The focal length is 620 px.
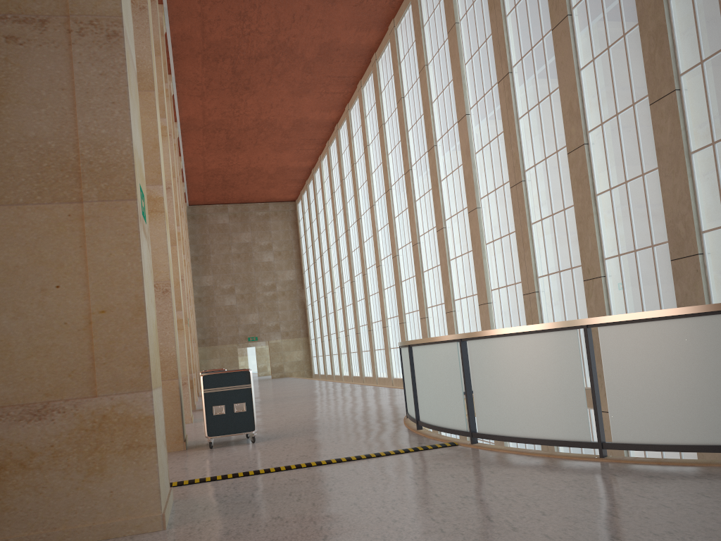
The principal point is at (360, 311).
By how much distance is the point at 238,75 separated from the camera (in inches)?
1340

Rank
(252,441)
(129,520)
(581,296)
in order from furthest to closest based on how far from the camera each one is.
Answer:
(581,296) > (252,441) > (129,520)

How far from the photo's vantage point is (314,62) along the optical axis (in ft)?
110

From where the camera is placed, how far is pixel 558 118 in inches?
692

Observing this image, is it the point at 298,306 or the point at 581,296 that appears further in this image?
the point at 298,306

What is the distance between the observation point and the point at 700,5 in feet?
40.9

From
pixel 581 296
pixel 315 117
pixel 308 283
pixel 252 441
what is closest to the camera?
pixel 252 441

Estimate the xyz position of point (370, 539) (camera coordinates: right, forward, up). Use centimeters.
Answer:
(9, 543, -199)

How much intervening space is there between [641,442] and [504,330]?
7.74 feet

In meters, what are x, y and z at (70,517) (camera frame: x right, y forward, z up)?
(-2.94, 6.33, -2.09)

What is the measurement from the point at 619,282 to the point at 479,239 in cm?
771

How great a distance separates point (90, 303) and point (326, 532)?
3407 millimetres

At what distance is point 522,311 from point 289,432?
32.0ft

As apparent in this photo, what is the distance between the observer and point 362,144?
37315 mm

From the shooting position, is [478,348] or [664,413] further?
[478,348]

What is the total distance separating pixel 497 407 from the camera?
9.22 m

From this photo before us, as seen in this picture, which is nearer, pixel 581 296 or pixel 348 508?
pixel 348 508

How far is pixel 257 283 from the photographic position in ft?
199

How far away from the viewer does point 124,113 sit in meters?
6.81

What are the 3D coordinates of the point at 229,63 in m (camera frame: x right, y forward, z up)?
(-6.87, 32.61, 12.95)

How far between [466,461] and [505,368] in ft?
4.85

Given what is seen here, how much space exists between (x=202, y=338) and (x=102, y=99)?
53959 mm

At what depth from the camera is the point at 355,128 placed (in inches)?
1516
